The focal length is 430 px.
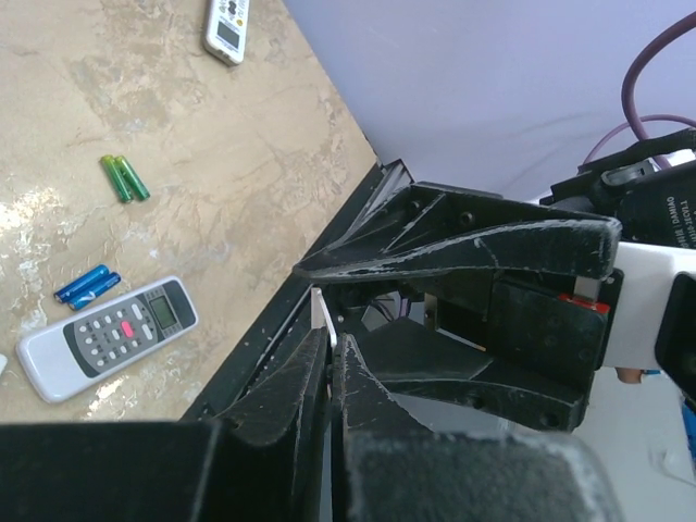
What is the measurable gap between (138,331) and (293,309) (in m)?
0.191

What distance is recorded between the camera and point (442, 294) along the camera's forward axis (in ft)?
0.705

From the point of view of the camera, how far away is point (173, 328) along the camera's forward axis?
0.374 meters

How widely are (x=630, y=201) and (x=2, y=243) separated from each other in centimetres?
41.1

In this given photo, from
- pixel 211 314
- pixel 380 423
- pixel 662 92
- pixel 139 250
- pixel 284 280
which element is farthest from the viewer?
pixel 662 92

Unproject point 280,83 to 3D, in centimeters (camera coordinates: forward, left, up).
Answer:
(59.7, 10.6, 25.6)

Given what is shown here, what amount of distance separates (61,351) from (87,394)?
0.139ft

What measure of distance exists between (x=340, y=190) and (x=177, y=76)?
0.271 m

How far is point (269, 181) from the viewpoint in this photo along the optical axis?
0.535 metres

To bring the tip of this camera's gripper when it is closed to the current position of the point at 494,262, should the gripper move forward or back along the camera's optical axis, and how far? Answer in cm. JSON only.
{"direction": "forward", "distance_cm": 1.9}

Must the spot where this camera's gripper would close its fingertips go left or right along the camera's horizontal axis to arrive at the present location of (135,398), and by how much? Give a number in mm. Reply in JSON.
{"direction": "left", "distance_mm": 176}

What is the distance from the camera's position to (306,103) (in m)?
0.631

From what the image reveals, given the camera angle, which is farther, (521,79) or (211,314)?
(521,79)

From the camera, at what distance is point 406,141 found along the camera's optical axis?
2.511 feet

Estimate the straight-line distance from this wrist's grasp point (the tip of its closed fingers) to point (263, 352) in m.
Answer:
0.329

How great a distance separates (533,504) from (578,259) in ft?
0.480

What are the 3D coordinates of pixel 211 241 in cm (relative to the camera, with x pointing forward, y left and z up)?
(44.6, 15.1, 2.4)

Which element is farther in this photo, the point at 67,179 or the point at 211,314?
the point at 211,314

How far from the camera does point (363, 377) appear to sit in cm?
10.3

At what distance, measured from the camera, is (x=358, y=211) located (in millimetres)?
670

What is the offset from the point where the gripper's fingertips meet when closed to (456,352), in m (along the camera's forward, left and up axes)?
(0.056, -0.057, -0.018)

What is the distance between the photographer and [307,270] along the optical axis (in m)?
0.173

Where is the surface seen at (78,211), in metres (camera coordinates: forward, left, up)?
(0.352, 0.232, 0.044)

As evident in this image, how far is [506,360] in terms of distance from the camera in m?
0.199

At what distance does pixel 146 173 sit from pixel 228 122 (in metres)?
0.137

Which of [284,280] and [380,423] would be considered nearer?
[380,423]

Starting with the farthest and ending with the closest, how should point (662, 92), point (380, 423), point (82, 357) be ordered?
point (662, 92)
point (82, 357)
point (380, 423)
